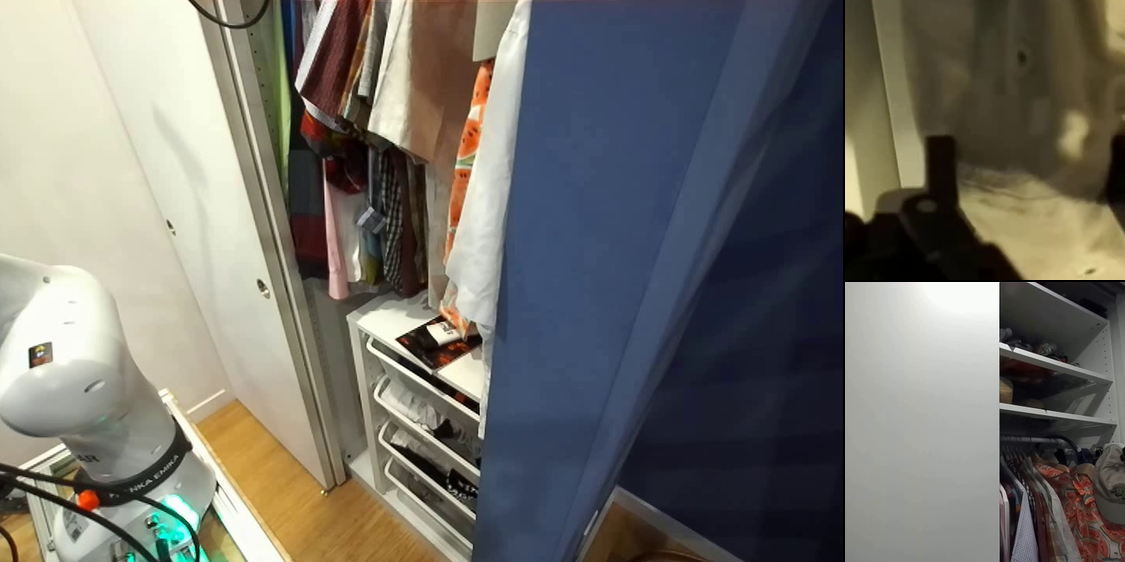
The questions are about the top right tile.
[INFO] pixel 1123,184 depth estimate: 16.2 cm.
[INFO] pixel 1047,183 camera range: 16.9 cm.
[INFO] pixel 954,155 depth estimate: 15.3 cm.
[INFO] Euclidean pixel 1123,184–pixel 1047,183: 2.0 cm.
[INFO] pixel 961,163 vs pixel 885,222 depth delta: 4.4 cm.
